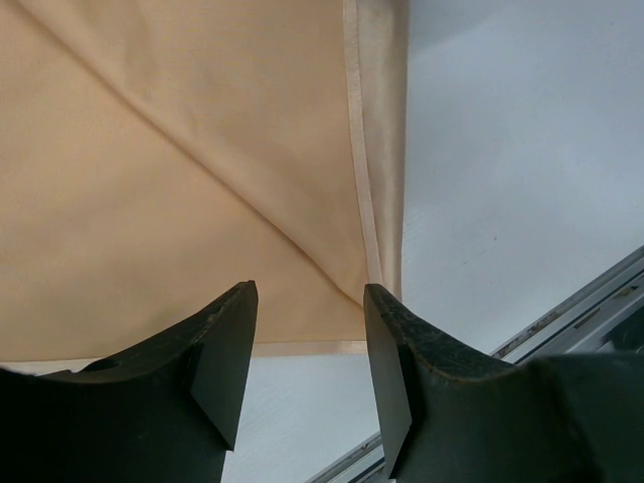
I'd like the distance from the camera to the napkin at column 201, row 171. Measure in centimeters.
I'd say 22.3 centimeters.

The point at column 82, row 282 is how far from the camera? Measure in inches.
Roughly 8.3 inches.

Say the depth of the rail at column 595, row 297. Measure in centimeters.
32.0 centimeters, roughly.

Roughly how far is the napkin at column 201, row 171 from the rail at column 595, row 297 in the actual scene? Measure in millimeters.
Roughly 319 millimeters.

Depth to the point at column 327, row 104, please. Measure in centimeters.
Around 23.7 centimeters.

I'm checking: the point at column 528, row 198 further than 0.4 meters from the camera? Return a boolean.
false

